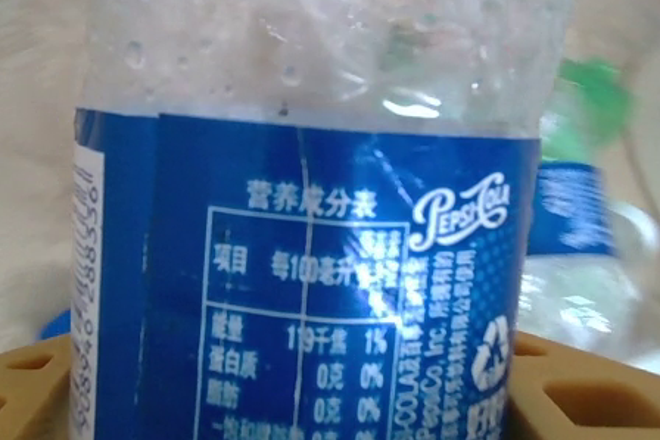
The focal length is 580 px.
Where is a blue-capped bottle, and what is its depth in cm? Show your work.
Location: (324, 36)
Edges: (77, 141), (538, 150)
Size in pixels = √((538 − 77)² + (150 − 141)²) = 461 px
True size ≈ 5.0 cm
Distance from the camera = focal length × true size / size in pixels = 580 × 5.0 / 461 = 6.3 cm
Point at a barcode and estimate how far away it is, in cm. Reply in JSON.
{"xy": [89, 161], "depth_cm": 6.1}
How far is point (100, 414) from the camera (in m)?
0.060
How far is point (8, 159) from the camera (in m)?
0.257
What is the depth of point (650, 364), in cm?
30.7
